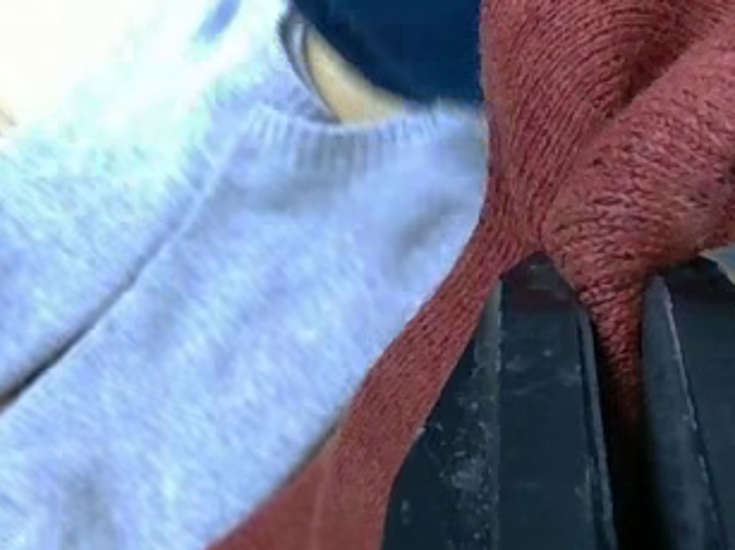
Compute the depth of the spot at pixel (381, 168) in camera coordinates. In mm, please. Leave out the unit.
286
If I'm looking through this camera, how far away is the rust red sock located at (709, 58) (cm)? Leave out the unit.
8.2
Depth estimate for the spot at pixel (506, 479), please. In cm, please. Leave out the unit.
6.5
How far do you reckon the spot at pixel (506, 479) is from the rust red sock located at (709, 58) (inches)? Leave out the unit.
1.7
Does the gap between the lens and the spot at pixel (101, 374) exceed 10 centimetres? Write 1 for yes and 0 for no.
1
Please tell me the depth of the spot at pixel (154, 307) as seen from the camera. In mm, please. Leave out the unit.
287
